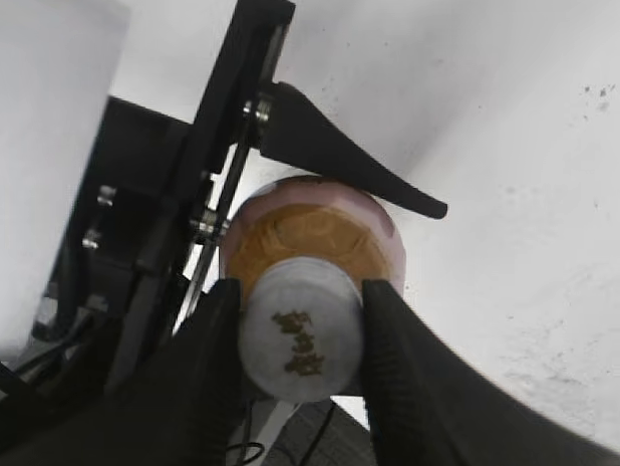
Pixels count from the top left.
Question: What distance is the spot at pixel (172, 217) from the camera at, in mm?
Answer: 128 millimetres

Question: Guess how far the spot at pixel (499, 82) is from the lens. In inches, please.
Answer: 11.7 inches

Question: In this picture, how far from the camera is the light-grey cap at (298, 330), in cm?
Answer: 10.5 centimetres

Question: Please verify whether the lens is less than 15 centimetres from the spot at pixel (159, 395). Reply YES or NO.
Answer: YES

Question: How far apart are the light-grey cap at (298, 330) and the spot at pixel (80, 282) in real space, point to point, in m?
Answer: 0.070 metres

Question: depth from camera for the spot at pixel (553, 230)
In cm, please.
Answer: 31.4 centimetres

